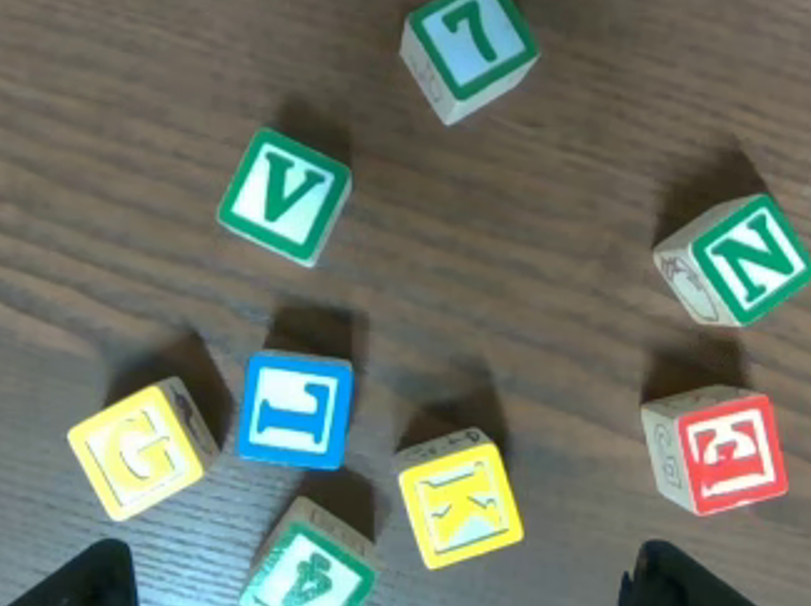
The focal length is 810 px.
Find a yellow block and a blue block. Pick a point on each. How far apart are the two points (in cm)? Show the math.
Yellow block: at (455, 487), depth ≈ 23.3 cm
Blue block: at (295, 417), depth ≈ 23.2 cm
Offset across the image ≈ 5.0 cm
Depth offset = 23.3 - 23.2 = 0.1 cm
Distance = √(offset across the image² + depth offset²) = √(5.0² + 0.1²) = 5.0 cm
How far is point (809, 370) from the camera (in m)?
0.268
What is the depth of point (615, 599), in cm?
26.5
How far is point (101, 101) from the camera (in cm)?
26.1
